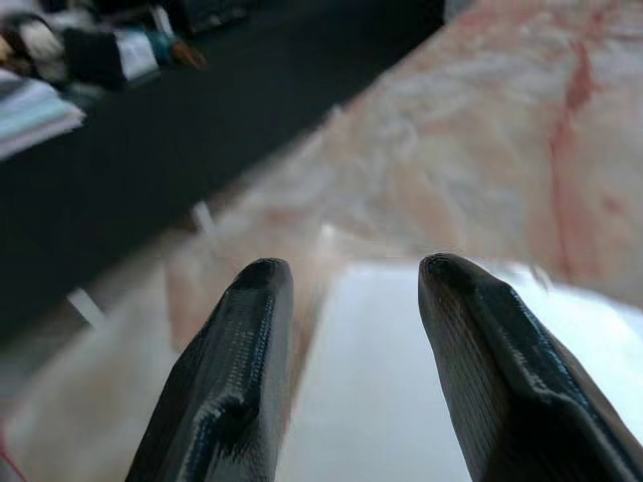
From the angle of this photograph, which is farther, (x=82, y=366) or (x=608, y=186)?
(x=608, y=186)

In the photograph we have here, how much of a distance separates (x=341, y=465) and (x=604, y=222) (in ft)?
0.559

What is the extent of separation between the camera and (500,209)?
20.9 cm

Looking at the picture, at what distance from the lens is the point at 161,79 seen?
30.75 inches

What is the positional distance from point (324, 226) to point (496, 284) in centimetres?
13.8

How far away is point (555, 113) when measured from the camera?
275 mm

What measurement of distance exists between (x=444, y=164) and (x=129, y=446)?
20.9 cm

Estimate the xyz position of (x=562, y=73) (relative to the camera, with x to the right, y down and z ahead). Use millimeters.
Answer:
(186, -132, 319)

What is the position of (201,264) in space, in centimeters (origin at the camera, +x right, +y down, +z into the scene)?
(-6.1, 1.2, 19.5)

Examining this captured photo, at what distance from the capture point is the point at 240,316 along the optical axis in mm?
69

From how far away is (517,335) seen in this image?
63 mm

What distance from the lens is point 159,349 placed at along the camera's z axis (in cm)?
15.9

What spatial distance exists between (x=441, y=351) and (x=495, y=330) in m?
0.026

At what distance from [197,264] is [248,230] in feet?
0.106

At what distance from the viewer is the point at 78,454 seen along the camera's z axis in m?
0.132

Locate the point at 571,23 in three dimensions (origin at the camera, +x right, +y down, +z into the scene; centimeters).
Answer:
(24.1, -21.5, 39.8)

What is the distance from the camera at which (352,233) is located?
20.4 cm

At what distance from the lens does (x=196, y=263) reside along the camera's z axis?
196mm

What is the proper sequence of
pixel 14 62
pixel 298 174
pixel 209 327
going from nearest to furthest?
1. pixel 209 327
2. pixel 298 174
3. pixel 14 62

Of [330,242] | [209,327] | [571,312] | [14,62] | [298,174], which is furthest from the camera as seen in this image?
[14,62]

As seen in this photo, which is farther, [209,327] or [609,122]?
[609,122]

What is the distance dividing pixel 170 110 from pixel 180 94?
39 mm
